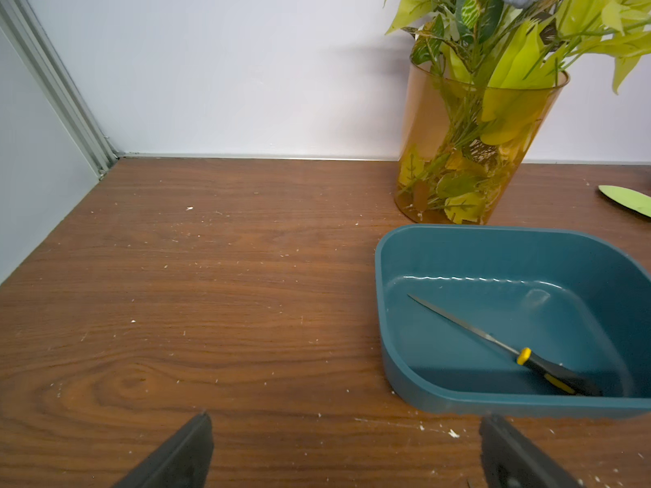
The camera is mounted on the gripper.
Q: the depth at the spot at 255,446 in inches? Reply in plain English.
A: Close to 8.0 in.
Q: the depth at the spot at 73,55 in inches? Reply in plain English.
A: Close to 18.1 in.
Q: the depth at the spot at 606,298 in inches? Reply in plain English.
A: Close to 10.0 in.
Q: the depth at the spot at 265,134 in inches? Reply in plain English.
A: Close to 20.3 in.
Q: the depth at the spot at 522,118 in inches? Reply in plain English.
A: Close to 10.8 in.
